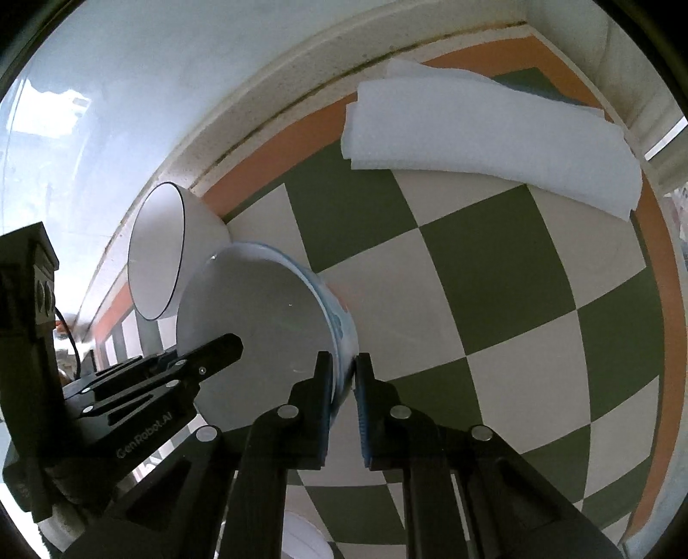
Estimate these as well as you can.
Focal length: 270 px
Need to know if the spot at x=363, y=391 is further from the camera than the spot at x=237, y=96. Reply YES or NO.
NO
The spot at x=523, y=308 and the spot at x=237, y=96: distance? Use centimetres. Round it. Answer in a sentence.
It's about 26 centimeters.
How much distance lies between the spot at x=290, y=354 and the spot at x=446, y=347, point to point? Use centimetres. Round it. Tell me briefly.
Straight line: 9 centimeters.
What is the depth value of the spot at x=130, y=168? Use centimetres. Round it. Tell me briefly.
About 18 centimeters.
Not the pixel distance, the real one: how far is the spot at x=234, y=185 from the spot at x=363, y=391? Use centimetres. Round it. Tell me briefly.
Somewhere around 20 centimeters.
What is the depth value of the spot at x=446, y=347? Use centimetres. Round it. Tell me briefly.
Roughly 14 centimeters.
quick q: the spot at x=523, y=308 under 20 centimeters from the cam? Reply YES or NO.
YES
